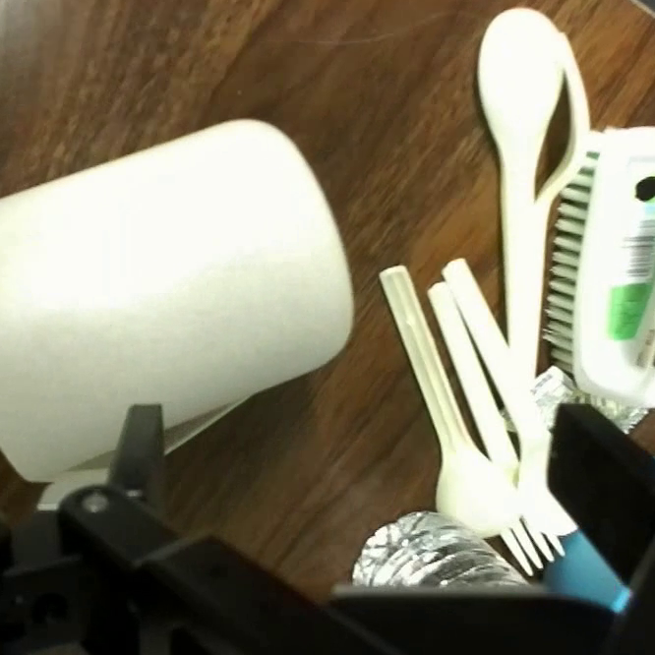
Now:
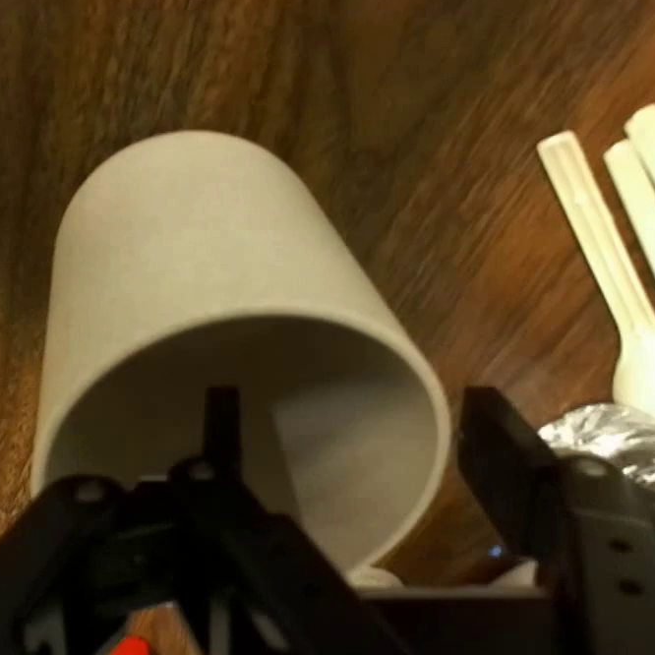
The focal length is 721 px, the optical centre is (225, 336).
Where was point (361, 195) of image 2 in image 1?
hidden
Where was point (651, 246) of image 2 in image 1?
[463, 372]
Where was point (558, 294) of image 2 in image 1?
[393, 404]
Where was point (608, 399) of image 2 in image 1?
[432, 508]
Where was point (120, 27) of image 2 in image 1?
[72, 120]
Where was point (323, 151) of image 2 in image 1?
hidden
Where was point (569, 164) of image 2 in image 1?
[403, 291]
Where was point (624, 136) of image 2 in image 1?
[442, 279]
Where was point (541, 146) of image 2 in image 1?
[382, 274]
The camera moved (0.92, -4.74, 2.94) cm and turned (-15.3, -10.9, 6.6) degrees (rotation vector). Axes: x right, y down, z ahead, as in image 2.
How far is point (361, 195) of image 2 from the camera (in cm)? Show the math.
In image 1: hidden, so can't triangulate
Depth by eye ≈ 22.2 cm
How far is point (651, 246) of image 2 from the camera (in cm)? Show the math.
In image 1: (463, 372)
Lens distortion: small
Corrected for the turn = (463, 372) rotated by (15.3, 10.9, -6.6) degrees = (629, 131)
Parallax in y = 131 − 246 = -115 px
Pixels from centre = 131 − 336 = -205 px
Depth = (focal length × move down − pixels from centre × move ahead) ÷ parallax = (721 × (-4.74) − (-205) × 2.94) ÷ (-115) = (-3417.54 − (-602.7)) ÷ (-115) = -2814.84 ÷ (-115) = 24.5 cm
